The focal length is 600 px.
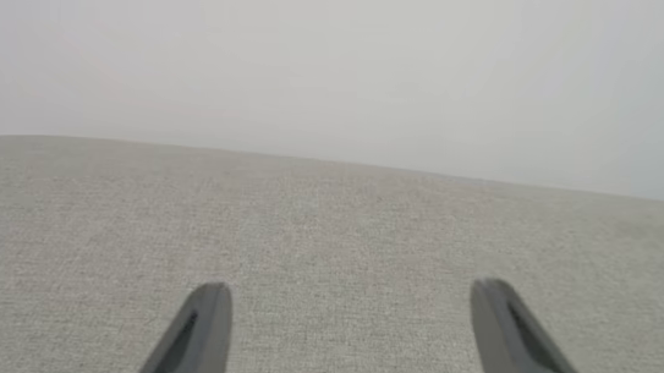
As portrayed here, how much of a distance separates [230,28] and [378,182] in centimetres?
26.9

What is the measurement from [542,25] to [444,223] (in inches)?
13.08

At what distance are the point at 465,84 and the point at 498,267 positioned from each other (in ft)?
1.128

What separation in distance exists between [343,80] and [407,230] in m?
0.303

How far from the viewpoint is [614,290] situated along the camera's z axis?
14.20 inches

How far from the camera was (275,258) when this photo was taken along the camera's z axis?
0.361 meters

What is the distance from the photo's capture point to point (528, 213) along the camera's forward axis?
44.8 centimetres

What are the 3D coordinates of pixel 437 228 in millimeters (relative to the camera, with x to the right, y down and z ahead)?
(71, 28, 409)

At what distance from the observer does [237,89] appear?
668 millimetres

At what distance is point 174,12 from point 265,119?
145 mm

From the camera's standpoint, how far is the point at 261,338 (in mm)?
298

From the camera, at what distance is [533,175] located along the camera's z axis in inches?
28.36

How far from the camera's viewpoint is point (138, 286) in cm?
32.9

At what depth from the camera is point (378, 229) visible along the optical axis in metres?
0.401

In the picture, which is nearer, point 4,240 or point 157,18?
point 4,240

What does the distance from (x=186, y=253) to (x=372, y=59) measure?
0.369 m

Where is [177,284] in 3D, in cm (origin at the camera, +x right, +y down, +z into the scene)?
(-8.4, 5.3, 33.2)

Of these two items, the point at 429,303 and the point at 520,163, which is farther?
the point at 520,163

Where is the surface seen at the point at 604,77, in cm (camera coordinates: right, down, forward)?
(30.4, -12.3, 66.8)

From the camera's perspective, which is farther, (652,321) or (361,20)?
(361,20)

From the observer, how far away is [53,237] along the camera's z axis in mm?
367
